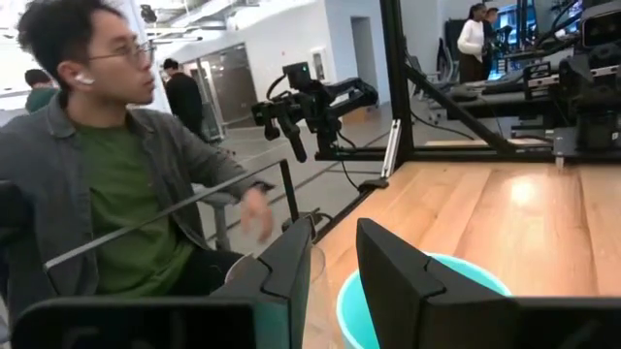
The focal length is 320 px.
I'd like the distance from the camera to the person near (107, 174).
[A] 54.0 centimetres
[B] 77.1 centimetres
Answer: A
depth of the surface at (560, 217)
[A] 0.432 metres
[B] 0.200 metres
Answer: A
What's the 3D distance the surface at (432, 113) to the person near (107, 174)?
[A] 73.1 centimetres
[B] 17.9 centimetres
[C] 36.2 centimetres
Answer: A
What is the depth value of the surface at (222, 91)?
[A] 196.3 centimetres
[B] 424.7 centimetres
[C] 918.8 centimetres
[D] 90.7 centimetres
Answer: B
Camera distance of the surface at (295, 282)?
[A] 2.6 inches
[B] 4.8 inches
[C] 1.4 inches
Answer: A
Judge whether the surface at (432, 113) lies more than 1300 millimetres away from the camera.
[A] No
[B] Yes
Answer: A
